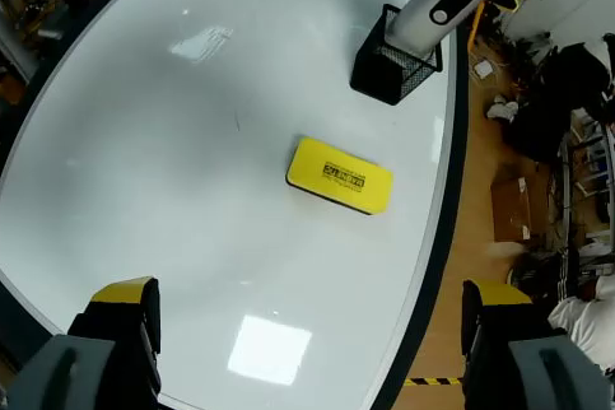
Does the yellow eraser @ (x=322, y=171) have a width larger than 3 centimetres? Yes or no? yes
